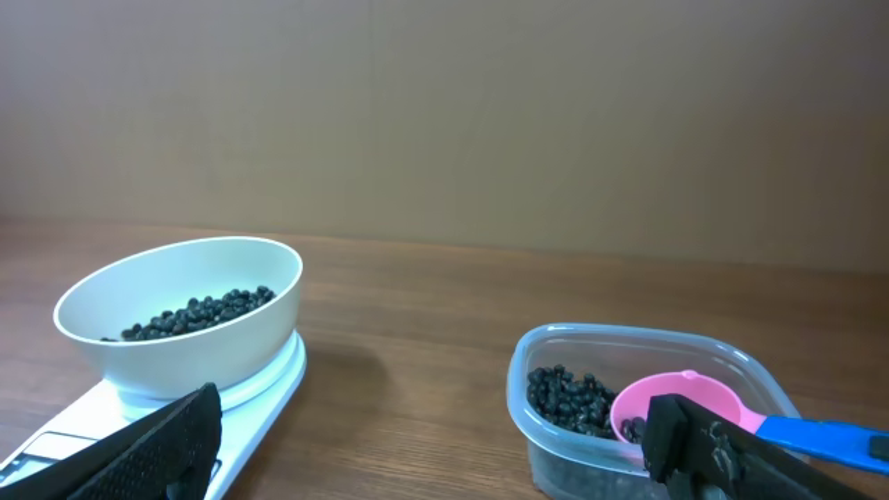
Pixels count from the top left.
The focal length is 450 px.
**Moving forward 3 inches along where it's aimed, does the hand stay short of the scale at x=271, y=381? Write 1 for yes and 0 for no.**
1

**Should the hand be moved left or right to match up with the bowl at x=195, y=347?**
left

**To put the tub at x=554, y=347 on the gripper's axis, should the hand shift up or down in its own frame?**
down

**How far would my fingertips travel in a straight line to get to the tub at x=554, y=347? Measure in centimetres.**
24.9 centimetres

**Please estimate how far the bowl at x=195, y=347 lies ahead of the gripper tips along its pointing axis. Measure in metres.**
0.155 metres

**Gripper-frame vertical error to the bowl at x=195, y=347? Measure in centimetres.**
down: 10.1 centimetres

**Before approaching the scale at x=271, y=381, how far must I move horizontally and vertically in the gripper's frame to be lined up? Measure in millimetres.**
left: 128 millimetres / down: 160 millimetres

